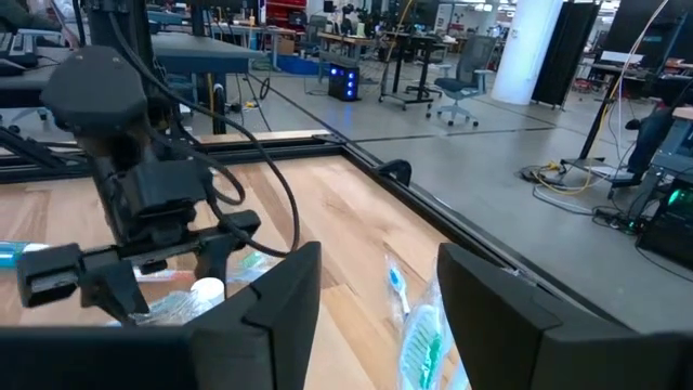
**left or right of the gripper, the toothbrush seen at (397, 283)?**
right

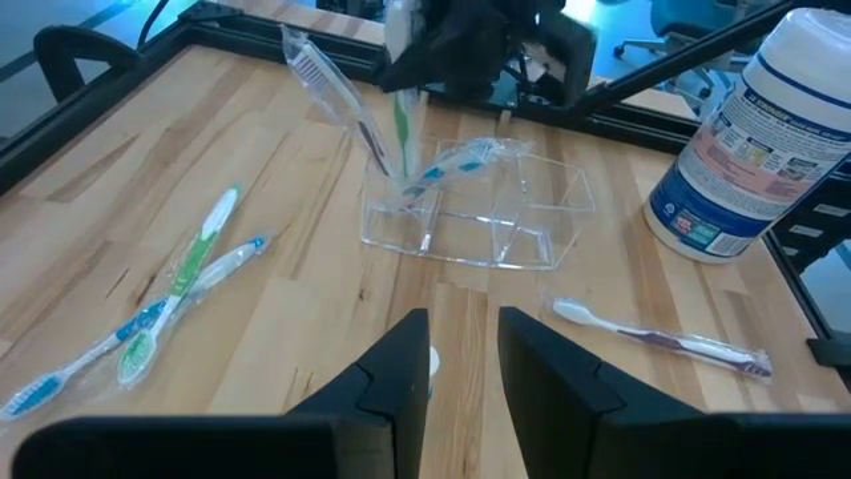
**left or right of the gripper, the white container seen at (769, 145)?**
right

